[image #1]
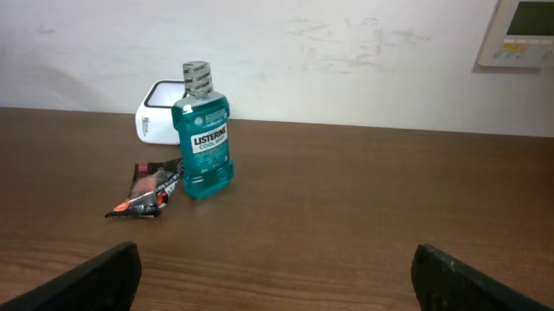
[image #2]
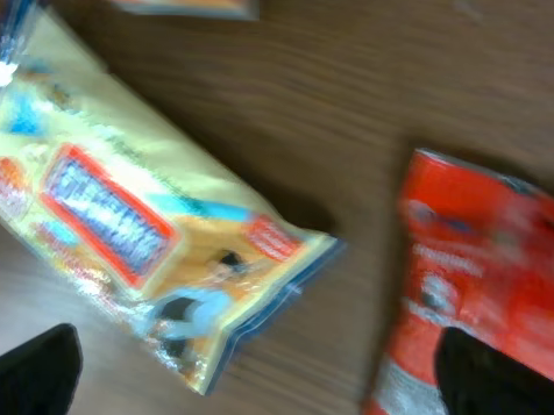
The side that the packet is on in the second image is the right.
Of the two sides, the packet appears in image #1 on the left.
